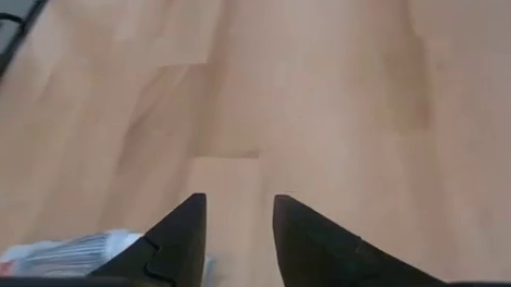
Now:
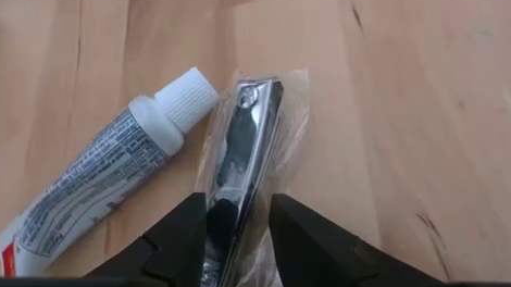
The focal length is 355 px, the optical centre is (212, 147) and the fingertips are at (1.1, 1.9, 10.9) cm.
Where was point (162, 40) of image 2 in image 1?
[141, 173]
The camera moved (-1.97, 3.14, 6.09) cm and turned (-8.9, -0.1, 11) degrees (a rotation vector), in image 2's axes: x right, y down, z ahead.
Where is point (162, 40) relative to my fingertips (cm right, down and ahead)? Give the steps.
Same point in image 1: (141, 173)
Lens distortion: small
Without the rotation = (141, 173) rotated by (8.9, 0.1, -11) degrees = (143, 131)
Disparity in y = 131 − 40 = 91 px
Pixels from centre = 131 − 147 = -16 px
Depth = (focal length × move down − pixels from centre × move ahead) / disparity = (355 × 3.14 − (-16) × 6.09) / 91 = (1114.7 − (-97.44)) / 91 = 1212.14 / 91 = 13.3 cm
Right of the camera = (x − centre x) × depth / focal length = (162 − 212) × 13.3 / 355 = -1.9 cm
Down from the camera = (y − centre y) × depth / focal length = (40 − 147) × 13.3 / 355 = -4.0 cm
Offset = (right, down, depth) − fingertips = (-1.9, -4.0, 13.3) − (1.1, 1.9, 10.9) = (-3.0, -5.9, 2.4) cm
If I closed now, would that point be between the fingertips? no
